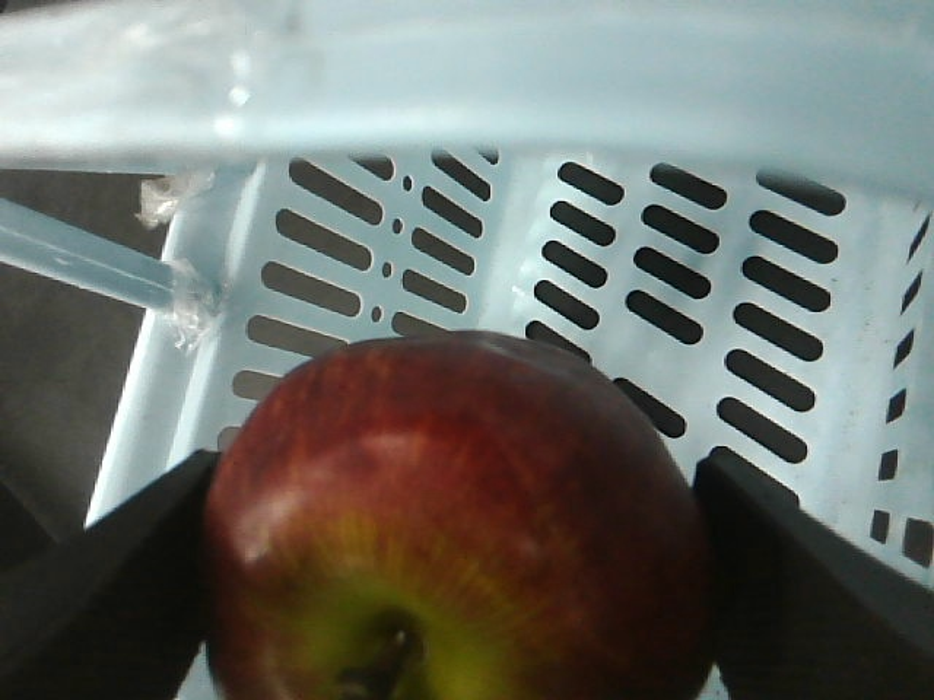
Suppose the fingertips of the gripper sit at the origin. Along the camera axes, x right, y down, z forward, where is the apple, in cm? [-0.3, -0.9, -4.0]
